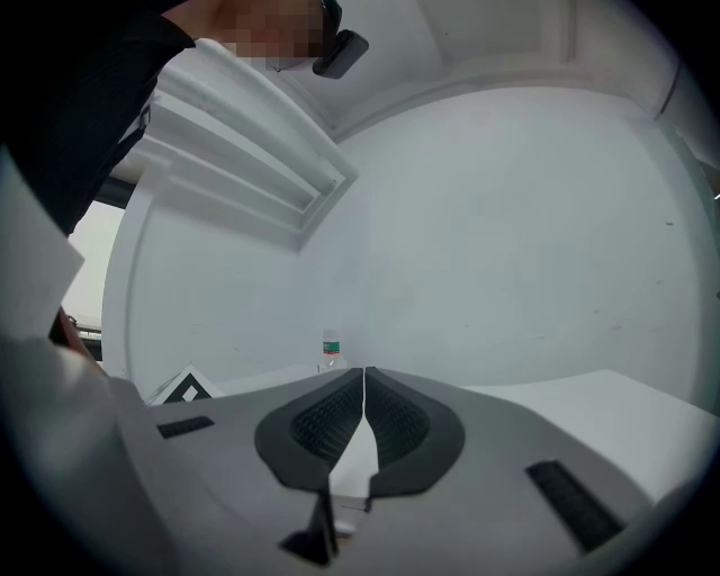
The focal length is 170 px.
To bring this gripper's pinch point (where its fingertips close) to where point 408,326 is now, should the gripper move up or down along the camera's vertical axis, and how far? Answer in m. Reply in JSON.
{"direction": "down", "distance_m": 0.123}

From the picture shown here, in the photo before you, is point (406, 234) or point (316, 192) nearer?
point (406, 234)

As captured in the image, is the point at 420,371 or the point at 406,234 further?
the point at 406,234

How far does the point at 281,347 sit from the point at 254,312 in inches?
11.29

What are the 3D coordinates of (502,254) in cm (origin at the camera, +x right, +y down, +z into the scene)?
(54.7, -12.4, 55.4)

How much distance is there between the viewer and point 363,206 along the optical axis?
3.118 feet

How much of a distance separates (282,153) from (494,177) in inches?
44.35

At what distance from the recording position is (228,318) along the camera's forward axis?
0.764 meters

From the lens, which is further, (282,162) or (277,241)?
(277,241)

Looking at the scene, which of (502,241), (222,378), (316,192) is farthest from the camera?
(316,192)

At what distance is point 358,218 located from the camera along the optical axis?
0.958 m

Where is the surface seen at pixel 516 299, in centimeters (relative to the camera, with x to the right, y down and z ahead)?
(57.2, 5.0, 50.5)

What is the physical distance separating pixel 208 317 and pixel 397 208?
1115mm

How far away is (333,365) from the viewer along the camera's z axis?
0.372 meters

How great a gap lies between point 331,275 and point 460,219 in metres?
0.737

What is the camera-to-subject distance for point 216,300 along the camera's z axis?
0.721 metres

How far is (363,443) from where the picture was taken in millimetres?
251

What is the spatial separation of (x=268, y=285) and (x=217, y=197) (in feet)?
2.028

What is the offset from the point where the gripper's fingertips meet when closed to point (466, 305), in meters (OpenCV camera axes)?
(0.411, 0.022, 0.498)

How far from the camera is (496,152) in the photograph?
1.897ft

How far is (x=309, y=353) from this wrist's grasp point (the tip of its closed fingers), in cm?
103.0

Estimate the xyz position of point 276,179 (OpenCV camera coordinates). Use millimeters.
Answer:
(-605, -748, 1002)

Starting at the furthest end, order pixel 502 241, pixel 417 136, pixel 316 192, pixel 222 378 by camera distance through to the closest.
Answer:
pixel 316 192 > pixel 417 136 > pixel 222 378 > pixel 502 241

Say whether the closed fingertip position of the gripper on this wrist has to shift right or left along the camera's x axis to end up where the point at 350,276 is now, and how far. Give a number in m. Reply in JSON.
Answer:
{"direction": "left", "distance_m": 0.061}

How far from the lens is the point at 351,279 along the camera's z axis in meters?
0.917

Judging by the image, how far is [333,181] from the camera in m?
1.126

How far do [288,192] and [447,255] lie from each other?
118.6 centimetres
